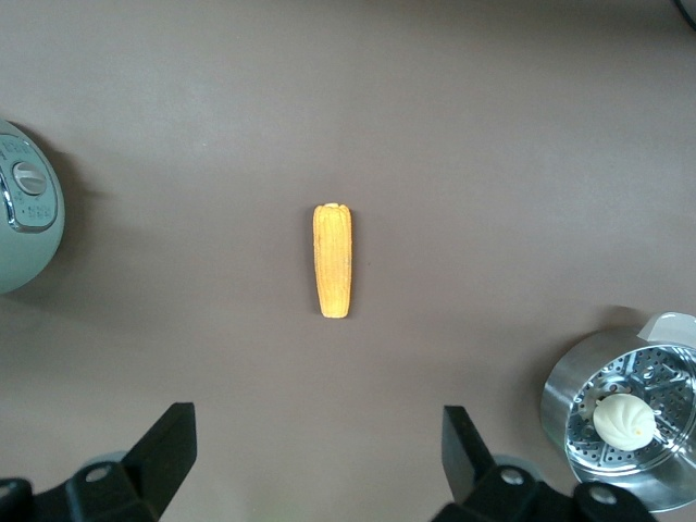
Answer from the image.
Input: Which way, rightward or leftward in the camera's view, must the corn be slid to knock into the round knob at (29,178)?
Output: Leftward.
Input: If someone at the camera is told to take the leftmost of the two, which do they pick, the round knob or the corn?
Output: The round knob.
